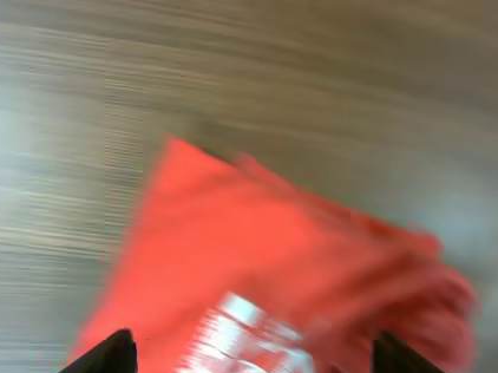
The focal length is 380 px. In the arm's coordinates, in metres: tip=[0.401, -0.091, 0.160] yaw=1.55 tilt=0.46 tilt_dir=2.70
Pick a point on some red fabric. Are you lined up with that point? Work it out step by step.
Red fabric: at (244, 246)
Going straight down, the gripper lands at: (205, 252)
Error right in the picture ≈ 0.027 m
Error up in the picture ≈ 0.004 m
Picture right, in the arm's axes = (cos(yaw), sin(yaw)) = (cos(1.55), sin(1.55)) = (0.021, 1.000)
Picture up, in the arm's axes = (-sin(yaw), cos(yaw)) = (-1.000, 0.021)
Move = error right × picture right + error up × picture up = 0.027 × (0.021, 1.000) + 0.004 × (-1.000, 0.021) = (-0.003, 0.027) m
New position = tip + move = (0.401, -0.091) + (-0.003, 0.027) = (0.398, -0.064) m
Length of the move = √((-0.003)² + 0.027²) = 0.027 m
Lined up (within 0.02 m)? 0.027 ≥ 0.02, so no
